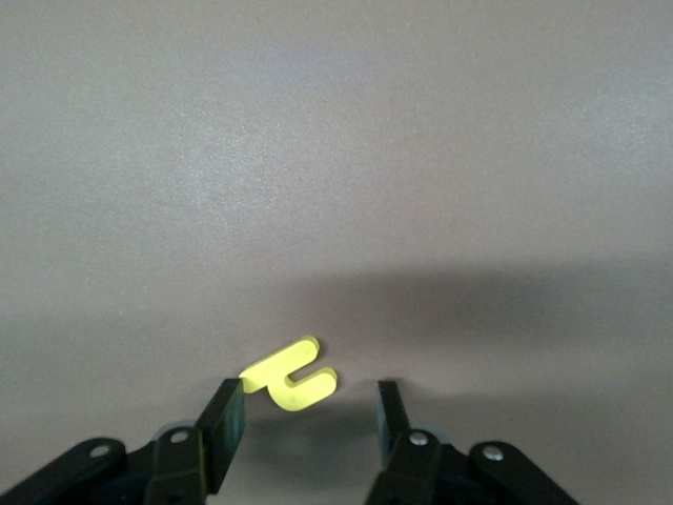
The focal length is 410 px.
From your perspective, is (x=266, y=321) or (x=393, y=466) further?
(x=266, y=321)

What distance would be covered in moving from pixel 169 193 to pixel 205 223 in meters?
0.02

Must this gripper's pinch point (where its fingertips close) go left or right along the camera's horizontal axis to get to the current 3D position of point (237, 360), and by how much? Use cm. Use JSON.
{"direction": "left", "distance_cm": 3.0}

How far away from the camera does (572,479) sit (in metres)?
0.16

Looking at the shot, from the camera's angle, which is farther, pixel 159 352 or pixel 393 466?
pixel 159 352

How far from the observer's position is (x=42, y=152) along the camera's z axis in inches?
6.47

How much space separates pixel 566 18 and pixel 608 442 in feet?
0.53

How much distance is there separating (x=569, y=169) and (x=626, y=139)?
0.02 metres

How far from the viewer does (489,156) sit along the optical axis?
0.503ft

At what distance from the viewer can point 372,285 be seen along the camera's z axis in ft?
0.52

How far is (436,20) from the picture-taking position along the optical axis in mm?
152

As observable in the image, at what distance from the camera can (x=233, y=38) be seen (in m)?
0.16

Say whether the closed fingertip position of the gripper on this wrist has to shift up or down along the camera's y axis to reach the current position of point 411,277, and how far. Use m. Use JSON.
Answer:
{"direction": "up", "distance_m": 0.051}

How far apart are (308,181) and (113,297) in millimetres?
93

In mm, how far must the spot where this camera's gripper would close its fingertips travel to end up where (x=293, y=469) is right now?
29

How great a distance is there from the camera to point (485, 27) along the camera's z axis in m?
0.15

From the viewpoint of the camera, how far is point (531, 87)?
0.495 ft

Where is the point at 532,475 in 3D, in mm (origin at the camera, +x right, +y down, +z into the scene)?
(47, 54, 98)

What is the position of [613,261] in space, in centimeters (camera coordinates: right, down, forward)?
(10.4, 0.3, 15.2)

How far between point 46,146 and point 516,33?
0.623 ft

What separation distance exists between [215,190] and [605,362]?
165 millimetres

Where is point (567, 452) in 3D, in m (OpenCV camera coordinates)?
(0.089, 0.078, 0.157)

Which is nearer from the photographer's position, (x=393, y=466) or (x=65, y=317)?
(x=393, y=466)

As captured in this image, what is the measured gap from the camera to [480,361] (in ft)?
0.52

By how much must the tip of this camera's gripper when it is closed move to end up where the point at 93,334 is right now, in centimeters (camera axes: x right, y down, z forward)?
(-9.1, -2.7, 0.3)
